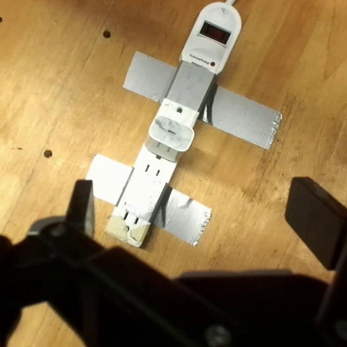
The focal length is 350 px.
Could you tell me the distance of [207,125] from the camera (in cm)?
42.3

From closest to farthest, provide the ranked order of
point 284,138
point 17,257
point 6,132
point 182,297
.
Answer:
point 182,297 → point 17,257 → point 6,132 → point 284,138

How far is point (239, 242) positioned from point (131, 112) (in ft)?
0.643

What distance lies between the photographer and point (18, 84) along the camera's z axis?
1.331 ft

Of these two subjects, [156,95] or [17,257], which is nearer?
[17,257]

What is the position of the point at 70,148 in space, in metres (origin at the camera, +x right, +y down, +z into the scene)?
(-0.121, -0.030, 0.406)

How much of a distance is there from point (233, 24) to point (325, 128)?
16.2 cm

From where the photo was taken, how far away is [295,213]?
0.161 meters

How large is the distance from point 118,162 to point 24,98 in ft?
0.448

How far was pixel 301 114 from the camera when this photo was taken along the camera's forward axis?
435 millimetres

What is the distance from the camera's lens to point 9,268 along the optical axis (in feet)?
0.319

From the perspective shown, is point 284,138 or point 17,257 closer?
point 17,257

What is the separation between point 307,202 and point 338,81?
1.133 feet

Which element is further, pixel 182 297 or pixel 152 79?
pixel 152 79

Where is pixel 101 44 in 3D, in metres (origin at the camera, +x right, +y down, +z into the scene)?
(-0.086, -0.154, 0.418)

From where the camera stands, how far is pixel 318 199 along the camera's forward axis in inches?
5.62

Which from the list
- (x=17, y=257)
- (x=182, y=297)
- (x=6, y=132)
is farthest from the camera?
(x=6, y=132)

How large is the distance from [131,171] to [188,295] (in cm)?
31.5

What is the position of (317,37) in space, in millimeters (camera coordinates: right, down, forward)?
(171, -163, 443)

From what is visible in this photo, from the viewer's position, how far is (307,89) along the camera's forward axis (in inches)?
17.24

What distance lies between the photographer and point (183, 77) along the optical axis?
0.396 m

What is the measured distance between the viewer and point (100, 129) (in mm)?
411

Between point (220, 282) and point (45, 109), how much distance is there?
0.368 m
